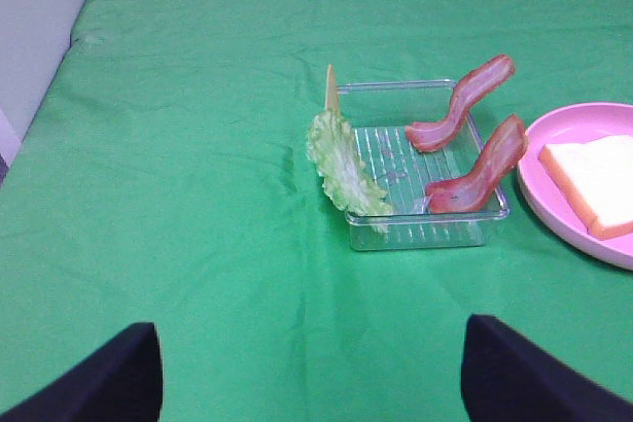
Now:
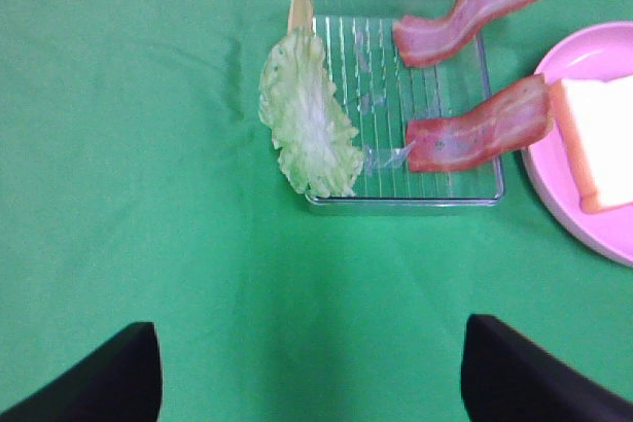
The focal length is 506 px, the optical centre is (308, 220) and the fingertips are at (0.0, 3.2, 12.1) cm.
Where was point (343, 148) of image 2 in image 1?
[375, 200]
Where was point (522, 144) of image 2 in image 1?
[511, 165]
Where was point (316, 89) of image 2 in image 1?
[349, 155]
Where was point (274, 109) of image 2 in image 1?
[317, 154]
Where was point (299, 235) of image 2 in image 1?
[346, 267]
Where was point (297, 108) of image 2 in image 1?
[335, 160]
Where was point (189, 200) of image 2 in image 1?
[257, 248]
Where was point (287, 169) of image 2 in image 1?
[330, 193]
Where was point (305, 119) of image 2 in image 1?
[341, 169]
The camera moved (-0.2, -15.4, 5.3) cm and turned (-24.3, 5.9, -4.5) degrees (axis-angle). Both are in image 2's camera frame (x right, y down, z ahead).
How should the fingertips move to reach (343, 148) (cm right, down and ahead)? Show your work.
Match in image 1: (375, 200)
Lens distortion: small
Corrected for the turn = (375, 200) rotated by (24.3, -5.9, 4.5) degrees = (337, -28)
Shift in y = -28 - 148 = -176 px
Pixels from centre = -28 - 220 = -248 px
Depth = (focal length × move down - pixels from centre × move ahead) / shift = (506 × (-15.4) - (-248) × 5.3) / (-176) = (-7792.4 - (-1314.4)) / (-176) = -6478 / (-176) = 36.8 cm
Right of the camera = (x - centre x) × depth / focal length = (343 - 308) × 36.8 / 506 = 2.5 cm
Down from the camera = (y - centre y) × depth / focal length = (148 - 220) × 36.8 / 506 = -5.2 cm
Offset = (right, down, depth) - fingertips = (2.5, -5.2, 36.8) - (0.0, 3.2, 12.1) = (2.5, -8.4, 24.7) cm
Between the fingers? no
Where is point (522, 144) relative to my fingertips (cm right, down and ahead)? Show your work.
Match in image 1: (511, 165)
Lens distortion: small
Corrected for the turn = (511, 165) rotated by (24.3, -5.9, 4.5) degrees = (489, -54)
Shift in y = -54 - 144 = -198 px
Pixels from centre = -54 - 220 = -274 px
Depth = (focal length × move down - pixels from centre × move ahead) / shift = (506 × (-15.4) - (-274) × 5.3) / (-198) = (-7792.4 - (-1452.2)) / (-198) = -6340.2 / (-198) = 32.0 cm
Right of the camera ≈ 13.4 cm
Down from the camera ≈ -4.7 cm
Offset = (right, down, depth) - fingertips = (13.4, -4.7, 32.0) - (0.0, 3.2, 12.1) = (13.4, -7.9, 19.9) cm
Between the fingers? no
